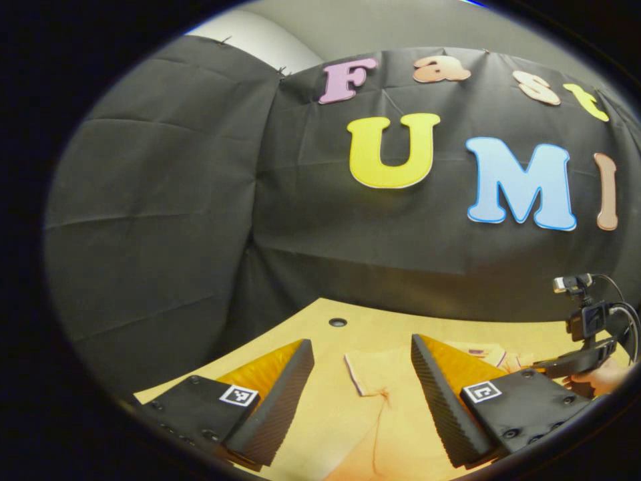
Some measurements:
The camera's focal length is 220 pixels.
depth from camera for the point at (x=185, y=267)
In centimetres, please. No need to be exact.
Close to 75 centimetres.
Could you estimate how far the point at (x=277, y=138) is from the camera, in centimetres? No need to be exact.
The camera is 103 centimetres from the point at (x=277, y=138).
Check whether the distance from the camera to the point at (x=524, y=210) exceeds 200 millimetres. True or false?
True
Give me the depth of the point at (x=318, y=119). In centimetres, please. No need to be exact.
Estimated at 89 centimetres.
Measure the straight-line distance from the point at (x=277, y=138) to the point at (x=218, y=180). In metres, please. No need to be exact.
I get 0.41 metres.
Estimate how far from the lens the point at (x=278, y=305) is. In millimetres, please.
997 millimetres or so.
